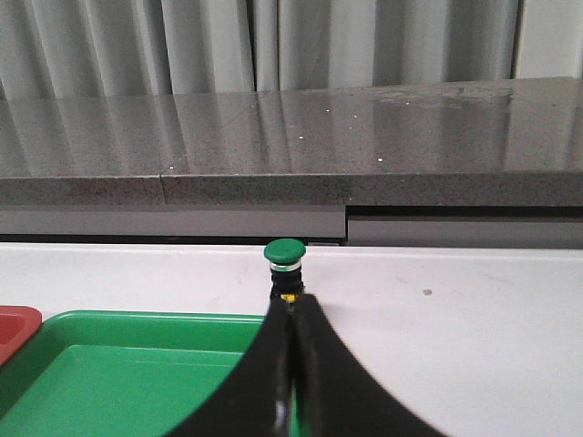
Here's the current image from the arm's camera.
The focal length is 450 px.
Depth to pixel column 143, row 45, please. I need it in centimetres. 117.2
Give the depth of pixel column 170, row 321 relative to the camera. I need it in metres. 0.403
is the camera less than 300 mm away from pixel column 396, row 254 no
